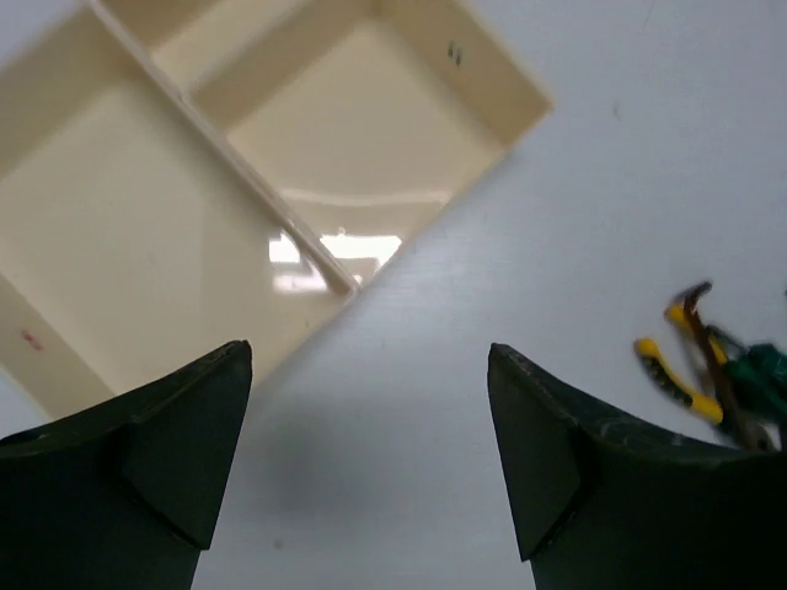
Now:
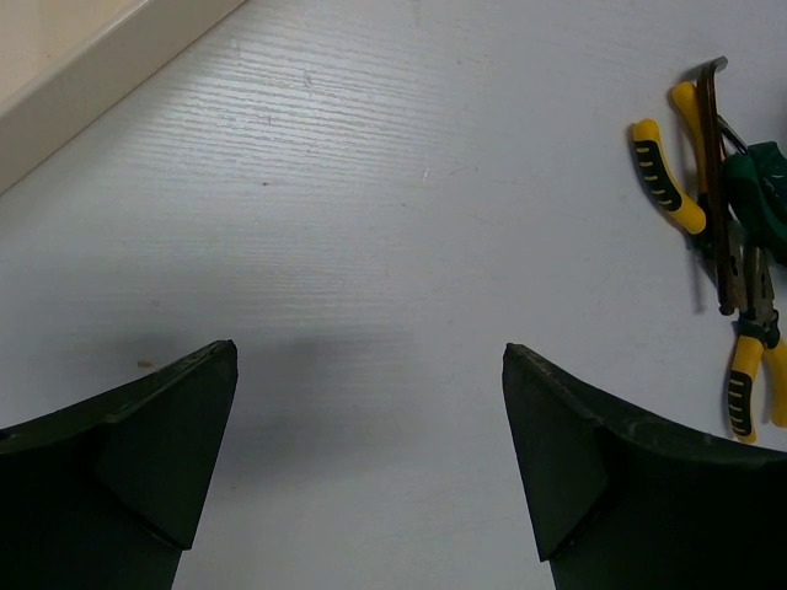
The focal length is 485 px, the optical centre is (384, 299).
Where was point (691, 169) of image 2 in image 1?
[703, 368]
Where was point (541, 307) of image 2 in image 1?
hidden
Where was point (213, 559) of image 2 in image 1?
out of view
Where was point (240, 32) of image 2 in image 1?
[342, 324]
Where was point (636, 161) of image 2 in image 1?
[647, 371]
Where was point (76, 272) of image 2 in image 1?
[242, 482]
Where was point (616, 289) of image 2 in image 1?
hidden
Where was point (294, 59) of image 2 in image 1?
[375, 335]
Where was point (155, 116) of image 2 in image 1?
[291, 380]
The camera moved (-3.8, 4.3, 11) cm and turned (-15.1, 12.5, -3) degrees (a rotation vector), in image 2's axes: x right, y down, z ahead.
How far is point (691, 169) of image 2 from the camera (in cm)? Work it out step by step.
Match in image 1: (703, 368)
Lens distortion: small
Corrected for the turn = (703, 368) rotated by (15.1, -12.5, 3) degrees = (567, 251)
Shift in x = 567 - 691 = -124 px
Pixels from centre = 567 - 384 = 183 px
Depth = (focal length * move right - pixels from centre * move ahead) / shift = (485 * (-3.8) - 183 * 11) / (-124) = (-1843 - 2013) / (-124) = -3856 / (-124) = 31.1 cm
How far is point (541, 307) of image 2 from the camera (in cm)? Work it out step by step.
Match in image 1: hidden, so can't triangulate
Depth ~ 29.1 cm
